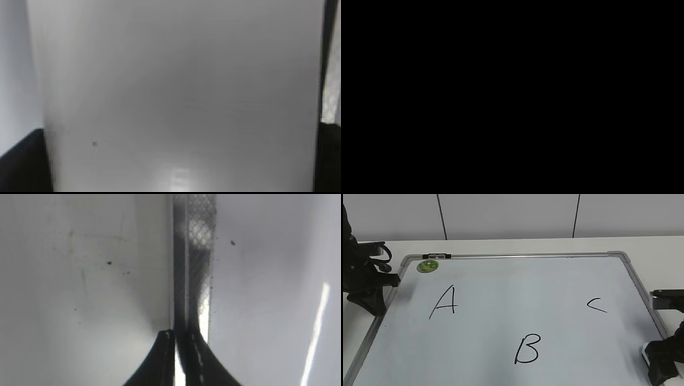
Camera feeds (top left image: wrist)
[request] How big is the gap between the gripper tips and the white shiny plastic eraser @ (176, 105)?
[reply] 2.9 cm from the fingertips.
